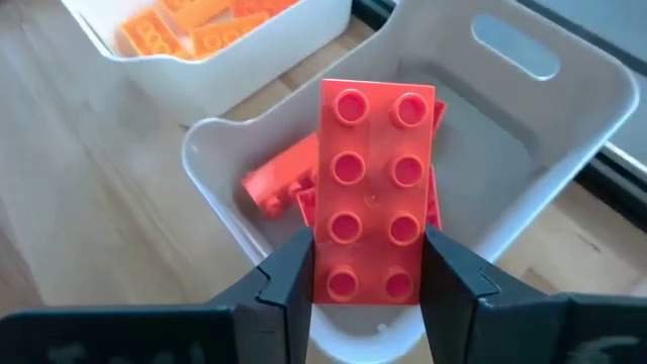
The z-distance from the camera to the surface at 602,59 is 0.17 m.
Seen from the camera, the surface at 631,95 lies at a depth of 0.16 m.
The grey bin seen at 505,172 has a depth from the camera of 0.23 m.
